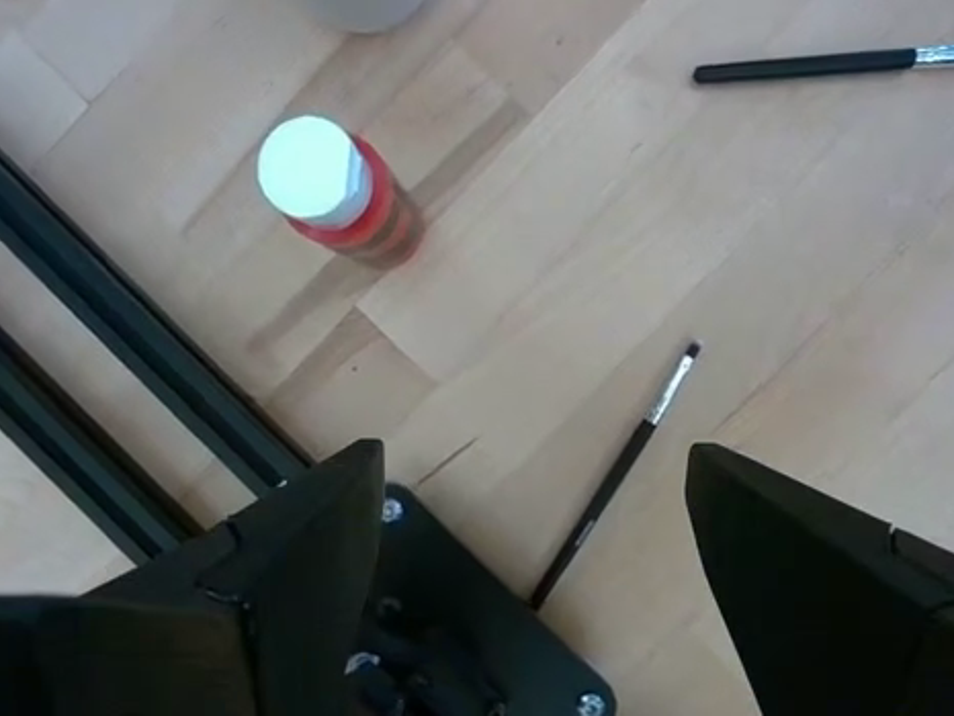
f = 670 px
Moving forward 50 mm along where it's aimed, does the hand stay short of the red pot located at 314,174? Yes
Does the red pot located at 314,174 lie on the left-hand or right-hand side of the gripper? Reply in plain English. In the photo, the red pot located at 314,174 is found to the left of the gripper.
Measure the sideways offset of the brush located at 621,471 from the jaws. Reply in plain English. For the fingers to line up with the brush located at 621,471, the hand should shift 4.9 cm right.
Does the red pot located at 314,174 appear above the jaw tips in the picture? Yes.
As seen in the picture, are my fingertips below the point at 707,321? Yes.
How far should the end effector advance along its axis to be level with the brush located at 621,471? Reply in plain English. Along where the gripper points, the separation between its tips and the brush located at 621,471 is 13.9 cm.
